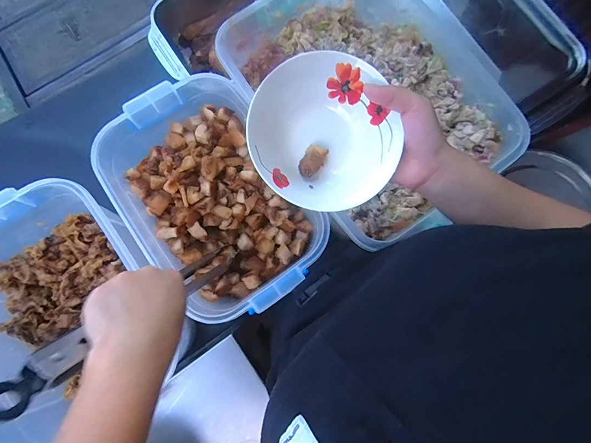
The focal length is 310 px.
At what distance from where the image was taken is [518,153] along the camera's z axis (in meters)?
0.430

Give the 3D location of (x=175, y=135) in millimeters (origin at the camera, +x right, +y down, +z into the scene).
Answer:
(-199, -142, 507)

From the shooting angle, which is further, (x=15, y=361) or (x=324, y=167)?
(x=15, y=361)

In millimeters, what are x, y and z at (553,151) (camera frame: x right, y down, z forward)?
(838, -229, 1024)

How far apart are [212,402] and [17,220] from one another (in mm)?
392

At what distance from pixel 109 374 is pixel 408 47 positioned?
0.538 metres

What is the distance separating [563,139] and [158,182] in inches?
46.73

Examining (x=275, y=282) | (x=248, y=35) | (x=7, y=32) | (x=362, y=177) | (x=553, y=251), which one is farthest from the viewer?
(x=7, y=32)

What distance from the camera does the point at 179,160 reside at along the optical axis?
0.485 meters

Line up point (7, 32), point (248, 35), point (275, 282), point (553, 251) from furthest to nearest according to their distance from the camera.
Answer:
1. point (7, 32)
2. point (248, 35)
3. point (275, 282)
4. point (553, 251)

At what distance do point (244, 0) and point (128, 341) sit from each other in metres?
0.731

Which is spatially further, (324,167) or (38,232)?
(38,232)

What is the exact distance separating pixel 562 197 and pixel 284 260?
0.974 metres

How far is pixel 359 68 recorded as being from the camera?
29.4 centimetres

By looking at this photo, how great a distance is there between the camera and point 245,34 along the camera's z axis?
469 mm

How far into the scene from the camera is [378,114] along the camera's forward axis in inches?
12.19

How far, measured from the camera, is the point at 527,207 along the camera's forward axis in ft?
1.040

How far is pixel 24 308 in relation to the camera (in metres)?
0.479

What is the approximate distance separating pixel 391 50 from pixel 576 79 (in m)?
0.400

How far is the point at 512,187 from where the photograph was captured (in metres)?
0.318

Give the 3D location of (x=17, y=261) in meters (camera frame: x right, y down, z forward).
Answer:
(-0.455, 0.066, 0.500)

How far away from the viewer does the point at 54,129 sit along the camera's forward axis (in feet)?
2.097
